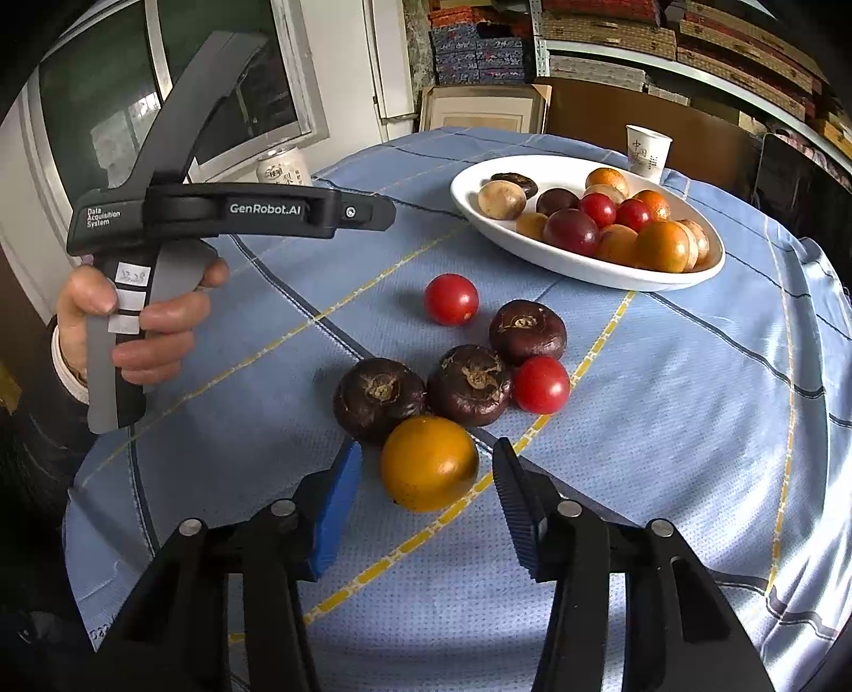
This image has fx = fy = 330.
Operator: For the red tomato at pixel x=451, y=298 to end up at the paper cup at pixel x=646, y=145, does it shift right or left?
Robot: right
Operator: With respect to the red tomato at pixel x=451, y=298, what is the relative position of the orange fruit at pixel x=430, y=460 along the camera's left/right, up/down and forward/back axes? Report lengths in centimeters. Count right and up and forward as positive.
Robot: -1, -7, -7
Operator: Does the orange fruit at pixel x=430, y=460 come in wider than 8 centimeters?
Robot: No.
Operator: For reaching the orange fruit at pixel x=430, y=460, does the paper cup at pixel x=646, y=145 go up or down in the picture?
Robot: down
